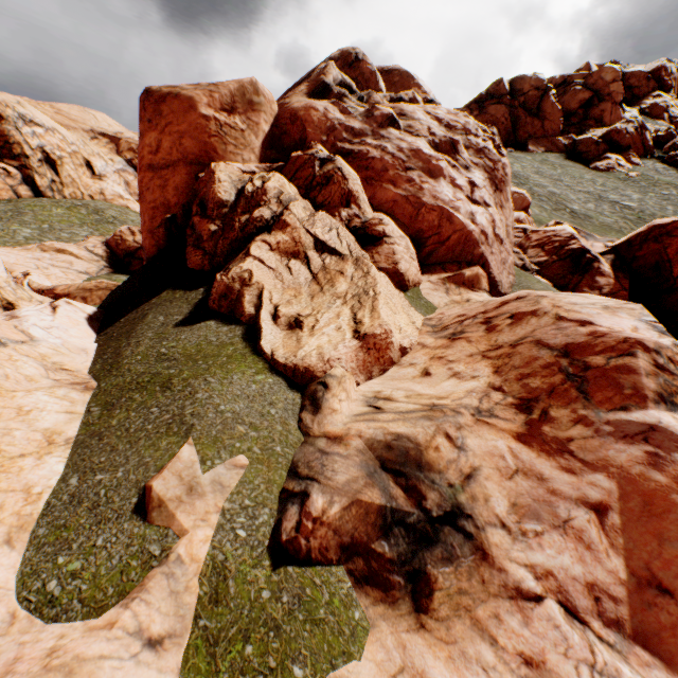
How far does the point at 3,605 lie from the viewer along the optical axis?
2621 millimetres

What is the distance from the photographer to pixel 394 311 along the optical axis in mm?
6824

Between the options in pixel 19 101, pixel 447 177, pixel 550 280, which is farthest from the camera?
pixel 19 101

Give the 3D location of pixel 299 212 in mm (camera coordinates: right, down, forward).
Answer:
(-903, -2878, 7707)

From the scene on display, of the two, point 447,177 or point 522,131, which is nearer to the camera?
point 447,177

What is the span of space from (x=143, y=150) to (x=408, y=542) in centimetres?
1143

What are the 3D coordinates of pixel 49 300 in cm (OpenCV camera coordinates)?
(-1780, -238, 2083)

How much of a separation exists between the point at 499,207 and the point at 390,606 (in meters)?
11.7

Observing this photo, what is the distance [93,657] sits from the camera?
7.39 feet

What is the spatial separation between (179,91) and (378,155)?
5730mm

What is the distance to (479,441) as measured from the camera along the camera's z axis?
170 inches

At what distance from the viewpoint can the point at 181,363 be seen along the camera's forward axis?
5031mm

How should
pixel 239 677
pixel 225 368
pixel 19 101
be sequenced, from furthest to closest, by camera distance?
pixel 19 101, pixel 225 368, pixel 239 677

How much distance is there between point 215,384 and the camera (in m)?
4.52

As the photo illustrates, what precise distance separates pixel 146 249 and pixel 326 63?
33.9ft

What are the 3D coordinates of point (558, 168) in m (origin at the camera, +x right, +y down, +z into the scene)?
(29.79, -23.04, 45.94)

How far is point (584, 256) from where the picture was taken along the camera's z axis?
13.2 meters

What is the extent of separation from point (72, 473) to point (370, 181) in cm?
964

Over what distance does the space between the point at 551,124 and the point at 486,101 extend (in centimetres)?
1061

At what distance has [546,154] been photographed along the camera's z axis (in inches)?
2009

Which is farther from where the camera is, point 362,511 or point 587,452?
point 587,452

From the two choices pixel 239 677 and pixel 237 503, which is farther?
pixel 237 503

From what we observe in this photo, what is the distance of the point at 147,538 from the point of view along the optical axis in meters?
3.01
